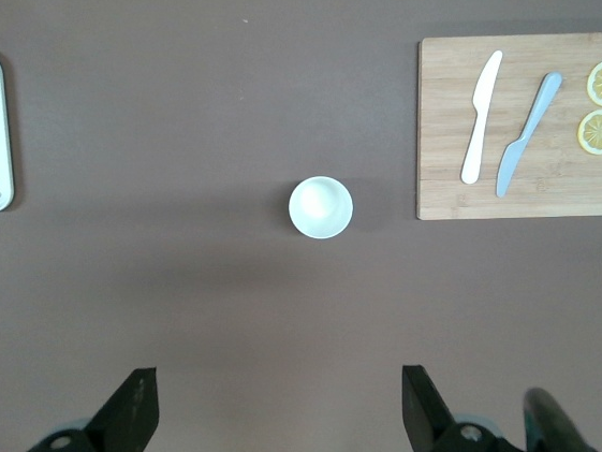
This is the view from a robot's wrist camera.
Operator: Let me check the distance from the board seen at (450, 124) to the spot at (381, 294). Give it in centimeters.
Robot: 25.5 cm
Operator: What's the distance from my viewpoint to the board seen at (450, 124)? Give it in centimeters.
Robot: 54.4 cm
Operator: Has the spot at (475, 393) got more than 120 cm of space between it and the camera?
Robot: No
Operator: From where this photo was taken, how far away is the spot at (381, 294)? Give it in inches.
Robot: 23.8 in
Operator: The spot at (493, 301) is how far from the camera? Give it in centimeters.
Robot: 60.2 cm
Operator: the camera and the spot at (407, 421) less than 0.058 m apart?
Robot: No
